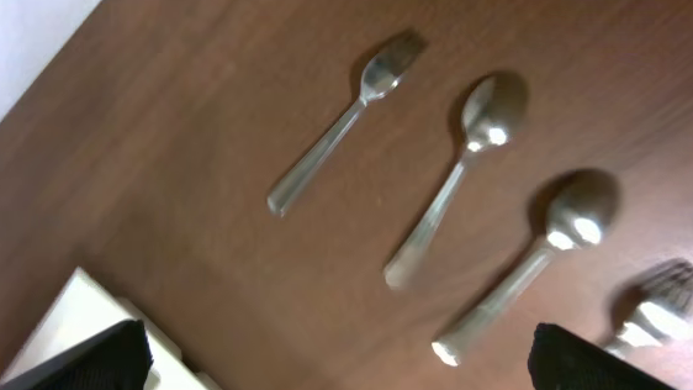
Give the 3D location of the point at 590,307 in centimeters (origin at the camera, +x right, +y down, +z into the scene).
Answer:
(18.3, 8.5, 30.3)

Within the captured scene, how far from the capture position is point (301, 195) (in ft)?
1.114

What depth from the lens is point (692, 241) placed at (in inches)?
11.44

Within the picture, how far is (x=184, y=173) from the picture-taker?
0.358 metres

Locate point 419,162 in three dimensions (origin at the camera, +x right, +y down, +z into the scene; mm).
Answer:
(58, -26, 322)

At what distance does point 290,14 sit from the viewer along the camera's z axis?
0.337 meters

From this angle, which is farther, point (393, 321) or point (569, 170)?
point (393, 321)

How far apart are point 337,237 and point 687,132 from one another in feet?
0.876

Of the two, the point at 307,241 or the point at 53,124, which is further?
the point at 53,124

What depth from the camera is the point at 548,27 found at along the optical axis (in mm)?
303

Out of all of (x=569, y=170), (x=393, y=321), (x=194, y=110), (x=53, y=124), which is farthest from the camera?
(x=53, y=124)

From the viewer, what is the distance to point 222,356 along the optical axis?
1.171ft

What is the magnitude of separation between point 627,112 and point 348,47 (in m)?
0.215

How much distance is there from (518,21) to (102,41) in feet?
1.206

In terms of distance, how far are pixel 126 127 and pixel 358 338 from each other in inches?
11.23

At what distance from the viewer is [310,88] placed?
336 millimetres

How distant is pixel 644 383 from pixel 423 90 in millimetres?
278

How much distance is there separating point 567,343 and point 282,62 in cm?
31.1

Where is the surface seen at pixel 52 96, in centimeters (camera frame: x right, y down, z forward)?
(-28.9, -9.6, 38.1)

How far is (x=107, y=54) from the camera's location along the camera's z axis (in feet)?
1.212

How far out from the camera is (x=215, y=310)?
35.7 centimetres

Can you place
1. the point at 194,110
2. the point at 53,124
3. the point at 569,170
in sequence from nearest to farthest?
the point at 569,170
the point at 194,110
the point at 53,124

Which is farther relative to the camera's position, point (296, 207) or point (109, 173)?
point (109, 173)
